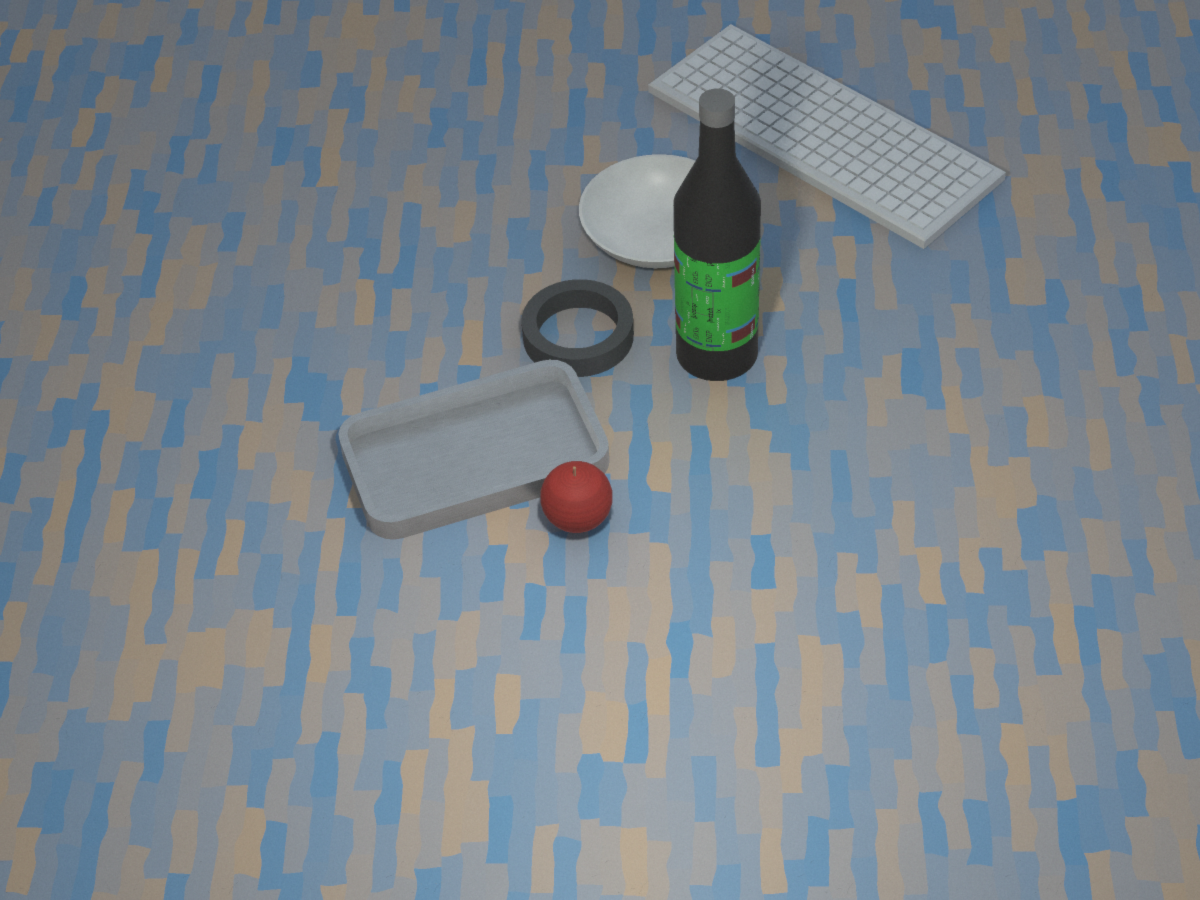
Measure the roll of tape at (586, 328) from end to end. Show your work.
Real size: about 10.3 cm
Endpoints: (522, 328), (633, 328)
Size in pixels = 633 - 522 = 111 px
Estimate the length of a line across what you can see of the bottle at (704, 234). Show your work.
Real size: about 7.3 cm
Endpoints: (674, 234), (759, 234)
Size in pixels = 759 - 674 = 85 px
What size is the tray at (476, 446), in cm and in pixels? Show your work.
Real size: about 22.4 cm
Endpoints: (353, 483), (594, 412)
Size in pixels = sqrt((594 - 353)^2 + (483 - 412)^2) = 251 px
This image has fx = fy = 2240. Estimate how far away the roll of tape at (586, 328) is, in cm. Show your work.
Distance from the camera = focal length * real size / size in pixels = 2240 * 10.3 / 111 = 207.9 cm
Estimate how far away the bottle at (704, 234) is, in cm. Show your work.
Distance from the camera = focal length * real size / size in pixels = 2240 * 7.3 / 85 = 192.4 cm
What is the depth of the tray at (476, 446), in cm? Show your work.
Distance from the camera = focal length * real size / size in pixels = 2240 * 22.4 / 251 = 199.9 cm
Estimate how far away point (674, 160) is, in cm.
219.6
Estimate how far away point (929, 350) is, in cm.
206.4
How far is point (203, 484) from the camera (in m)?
1.992
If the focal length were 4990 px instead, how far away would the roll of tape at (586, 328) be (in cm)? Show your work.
Distance from the camera = focal length * real size / size in pixels = 4990 * 10.3 / 111 = 463.0 cm
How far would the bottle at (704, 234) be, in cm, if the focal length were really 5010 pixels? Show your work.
Distance from the camera = focal length * real size / size in pixels = 5010 * 7.3 / 85 = 430.3 cm
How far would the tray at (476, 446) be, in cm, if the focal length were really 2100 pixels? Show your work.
Distance from the camera = focal length * real size / size in pixels = 2100 * 22.4 / 251 = 187.4 cm
